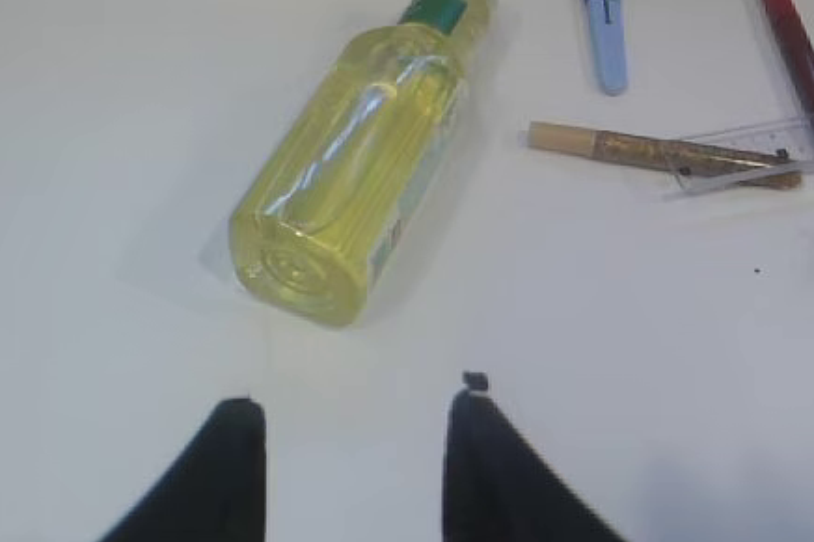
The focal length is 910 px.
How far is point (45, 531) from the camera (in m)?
0.34
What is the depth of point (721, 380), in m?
0.38
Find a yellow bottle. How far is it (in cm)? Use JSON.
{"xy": [356, 166], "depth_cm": 37.9}
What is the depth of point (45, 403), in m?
0.38
